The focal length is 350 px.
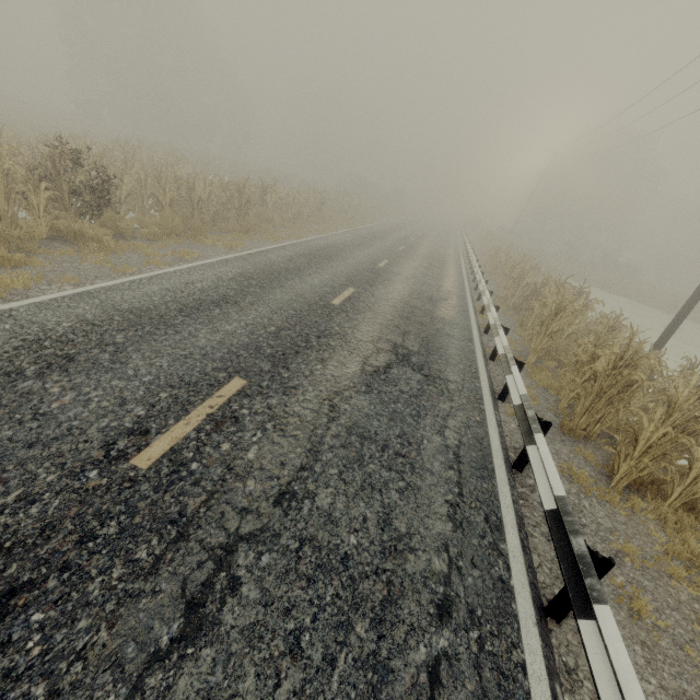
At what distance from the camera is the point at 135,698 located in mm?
1905

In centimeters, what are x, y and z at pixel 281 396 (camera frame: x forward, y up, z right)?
(462, -61, -90)

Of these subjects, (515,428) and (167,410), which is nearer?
(167,410)

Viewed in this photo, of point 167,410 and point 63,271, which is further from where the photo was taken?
point 63,271

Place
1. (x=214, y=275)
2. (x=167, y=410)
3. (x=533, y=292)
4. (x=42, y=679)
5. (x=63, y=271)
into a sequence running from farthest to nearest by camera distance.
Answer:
(x=533, y=292)
(x=214, y=275)
(x=63, y=271)
(x=167, y=410)
(x=42, y=679)

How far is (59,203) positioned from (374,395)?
385 inches

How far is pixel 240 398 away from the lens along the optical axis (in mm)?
4352

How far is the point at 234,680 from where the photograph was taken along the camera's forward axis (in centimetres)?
208

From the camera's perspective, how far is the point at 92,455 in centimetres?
313

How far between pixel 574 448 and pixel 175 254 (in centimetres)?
1017

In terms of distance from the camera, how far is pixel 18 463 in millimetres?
2893

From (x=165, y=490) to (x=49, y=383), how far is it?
202 centimetres

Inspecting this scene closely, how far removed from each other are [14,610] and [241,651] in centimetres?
136

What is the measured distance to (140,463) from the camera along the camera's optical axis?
3.18 metres

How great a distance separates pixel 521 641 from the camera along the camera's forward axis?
9.18 feet

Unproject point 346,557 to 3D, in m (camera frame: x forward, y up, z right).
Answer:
(2.95, -1.75, -0.03)

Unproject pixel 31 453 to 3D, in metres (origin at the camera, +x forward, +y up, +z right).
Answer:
(3.00, -0.89, -2.73)

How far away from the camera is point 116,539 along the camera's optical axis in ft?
8.43

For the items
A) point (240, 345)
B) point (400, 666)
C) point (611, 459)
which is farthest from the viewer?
point (611, 459)

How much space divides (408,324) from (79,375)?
21.3 ft

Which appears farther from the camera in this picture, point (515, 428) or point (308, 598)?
point (515, 428)
